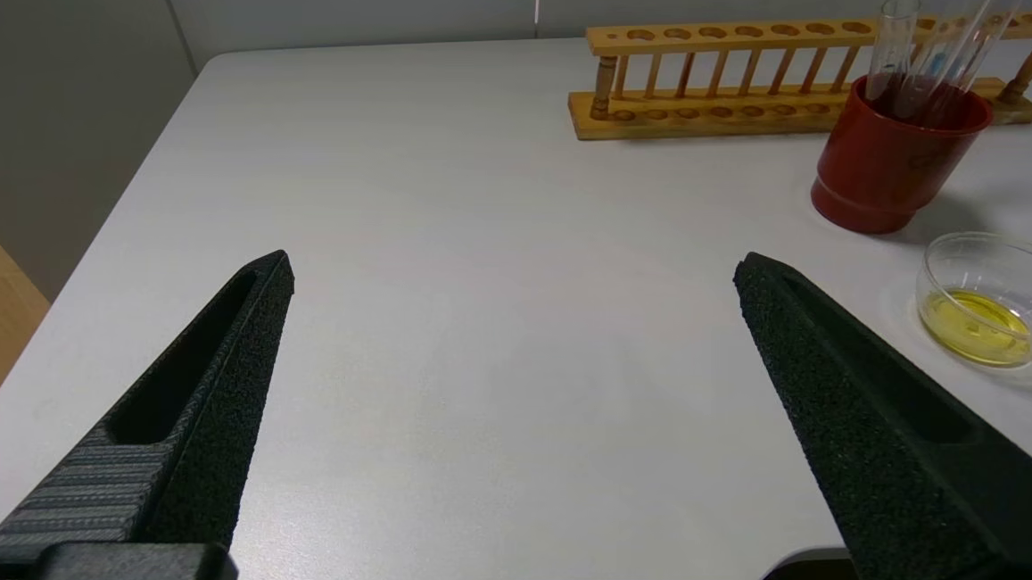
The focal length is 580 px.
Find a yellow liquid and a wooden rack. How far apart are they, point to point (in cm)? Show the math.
Yellow liquid: pixel (975, 340), depth ≈ 28.6 cm
Wooden rack: pixel (717, 110), depth ≈ 43.5 cm
Gap across the image ≈ 17.3 cm
Depth gap = 43.5 - 28.6 = 14.9 cm
Distance = √(gap across the image² + depth gap²) = √(17.3² + 14.9²) = 22.8 cm
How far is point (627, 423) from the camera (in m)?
0.270
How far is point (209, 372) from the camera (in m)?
0.077
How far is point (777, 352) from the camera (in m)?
0.099
